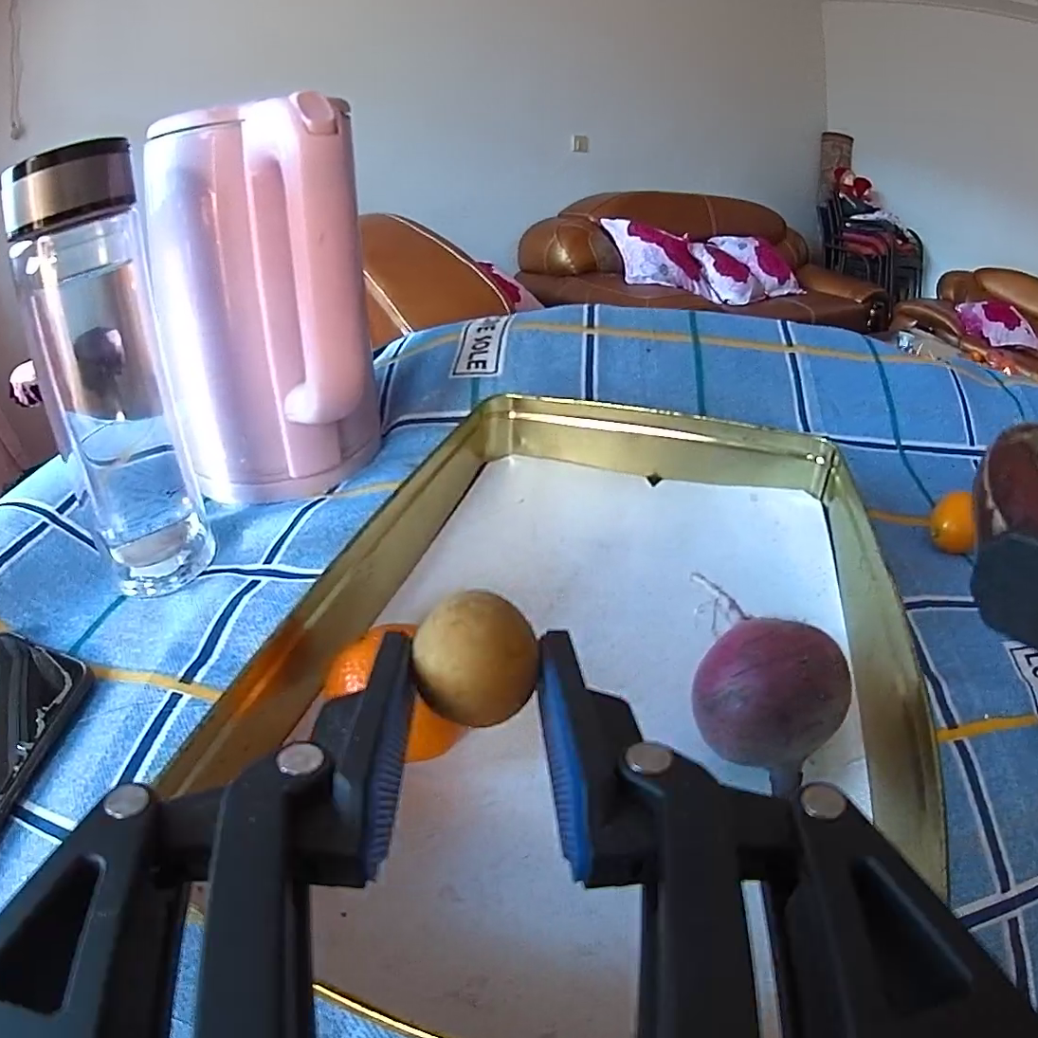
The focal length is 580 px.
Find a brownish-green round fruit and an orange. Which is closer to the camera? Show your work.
Brownish-green round fruit: at (473, 648), depth ≈ 10.5 cm
Orange: at (953, 519), depth ≈ 24.4 cm
Compare the depths: 10.5 < 24.4
Closer: brownish-green round fruit
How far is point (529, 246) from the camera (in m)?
2.481
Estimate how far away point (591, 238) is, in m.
2.321
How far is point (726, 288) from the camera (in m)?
2.270
